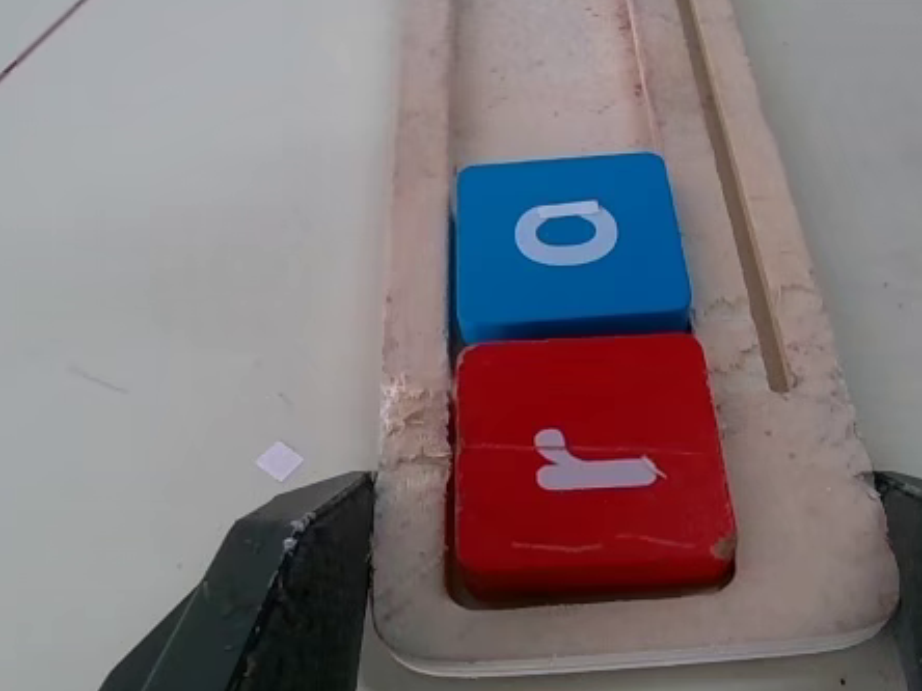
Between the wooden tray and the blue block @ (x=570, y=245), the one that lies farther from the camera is the wooden tray.
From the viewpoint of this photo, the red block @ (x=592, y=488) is 0.086 metres away.
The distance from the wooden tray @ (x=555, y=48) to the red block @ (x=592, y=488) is 0.088 metres.
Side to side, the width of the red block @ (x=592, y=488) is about 0.030 metres.
